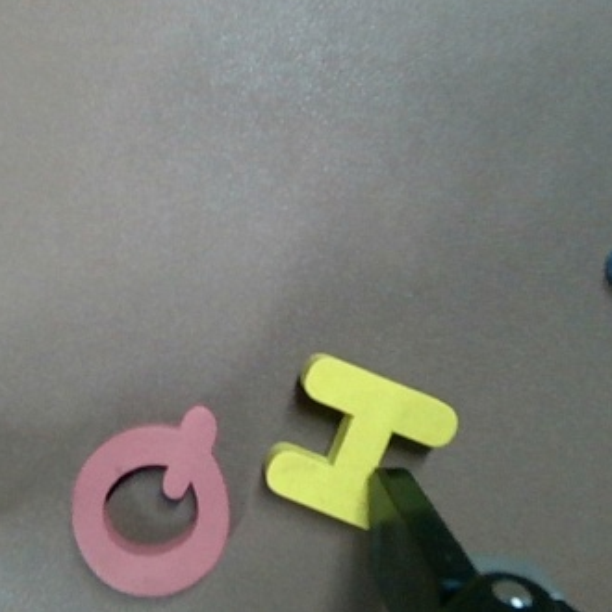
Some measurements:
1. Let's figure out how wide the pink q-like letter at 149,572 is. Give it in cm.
roughly 3.1cm
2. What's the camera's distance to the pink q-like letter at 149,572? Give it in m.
roughly 0.142m
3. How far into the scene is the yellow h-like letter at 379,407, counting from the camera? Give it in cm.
roughly 14.6cm
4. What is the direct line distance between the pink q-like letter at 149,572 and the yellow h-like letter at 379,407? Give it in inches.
roughly 2.2in
